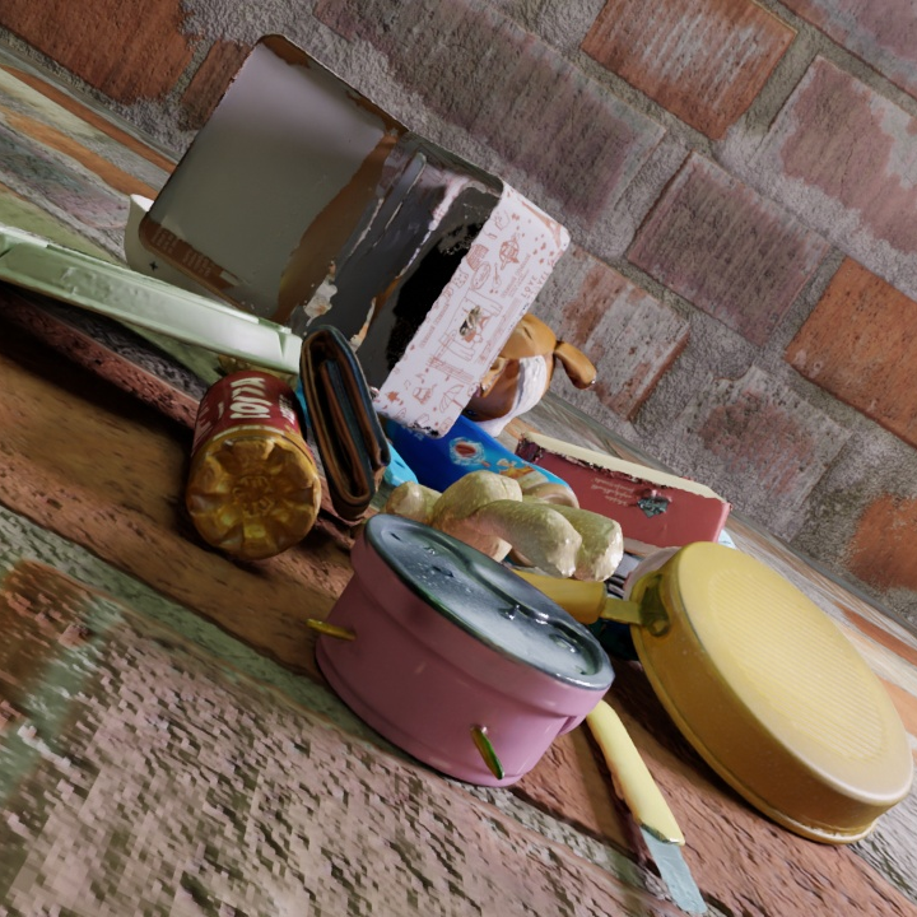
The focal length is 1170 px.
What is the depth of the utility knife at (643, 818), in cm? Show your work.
Edge pixels: (600, 701), (693, 914)
Actual size across the view: about 10.4 cm
Size in the image = sqrt((693 - 600)^2 + (914 - 701)^2) = 232 px
Distance = focal length * actual size / size in the image = 1170 * 10.4 / 232 = 52.4 cm
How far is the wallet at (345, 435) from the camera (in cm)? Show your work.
Edge pixels: (315, 329), (367, 509)
Actual size across the view: about 9.9 cm
Size in the image = sqrt((367 - 315)^2 + (509 - 329)^2) = 187 px
Distance = focal length * actual size / size in the image = 1170 * 9.9 / 187 = 61.9 cm
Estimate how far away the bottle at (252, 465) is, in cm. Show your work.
Edge pixels: (252, 370), (252, 561)
Actual size across the view: about 9.4 cm
Size in the image = 561 - 370 = 191 px
Distance = focal length * actual size / size in the image = 1170 * 9.4 / 191 = 57.6 cm
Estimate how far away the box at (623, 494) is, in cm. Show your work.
Edge pixels: (515, 453), (726, 522)
Actual size across the view: about 17.6 cm
Size in the image = sqrt((726 - 515)^2 + (522 - 453)^2) = 222 px
Distance = focal length * actual size / size in the image = 1170 * 17.6 / 222 = 92.8 cm
